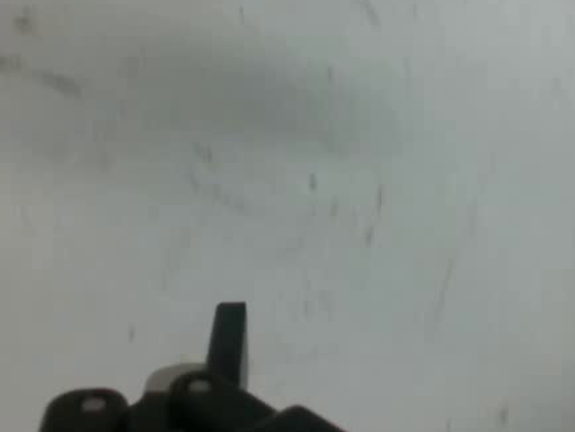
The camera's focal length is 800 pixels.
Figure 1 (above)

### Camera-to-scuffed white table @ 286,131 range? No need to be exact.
35 cm

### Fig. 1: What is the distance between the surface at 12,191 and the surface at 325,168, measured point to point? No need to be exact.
13 cm

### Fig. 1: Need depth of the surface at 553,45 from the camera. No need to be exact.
36 cm

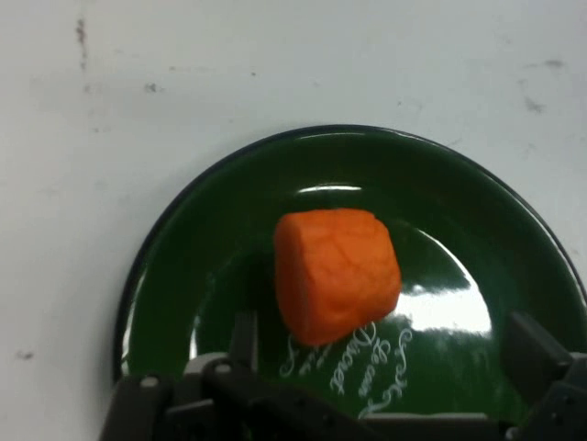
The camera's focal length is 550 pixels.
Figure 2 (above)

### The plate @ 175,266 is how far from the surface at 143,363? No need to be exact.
5 cm

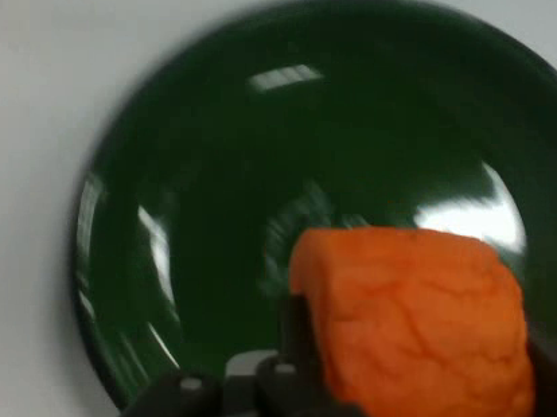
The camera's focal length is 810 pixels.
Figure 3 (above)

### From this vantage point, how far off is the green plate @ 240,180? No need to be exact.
36 cm

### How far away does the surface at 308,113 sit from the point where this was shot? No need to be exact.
37 cm

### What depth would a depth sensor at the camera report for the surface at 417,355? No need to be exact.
14 cm

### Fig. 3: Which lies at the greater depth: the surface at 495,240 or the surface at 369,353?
The surface at 495,240

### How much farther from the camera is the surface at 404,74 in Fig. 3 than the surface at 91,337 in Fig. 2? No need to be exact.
10 cm

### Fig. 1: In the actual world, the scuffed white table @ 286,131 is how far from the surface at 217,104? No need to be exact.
3 cm

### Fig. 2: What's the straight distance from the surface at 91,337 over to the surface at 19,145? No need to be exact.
12 cm

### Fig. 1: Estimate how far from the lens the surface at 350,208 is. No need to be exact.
35 cm

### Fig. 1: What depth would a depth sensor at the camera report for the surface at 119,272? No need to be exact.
34 cm

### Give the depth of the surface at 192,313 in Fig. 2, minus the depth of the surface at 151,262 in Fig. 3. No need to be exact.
-7 cm

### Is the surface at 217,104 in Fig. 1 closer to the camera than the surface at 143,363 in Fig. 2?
No

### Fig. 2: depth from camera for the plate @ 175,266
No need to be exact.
27 cm

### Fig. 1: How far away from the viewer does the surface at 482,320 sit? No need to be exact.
35 cm

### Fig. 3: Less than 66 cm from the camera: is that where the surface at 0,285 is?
Yes

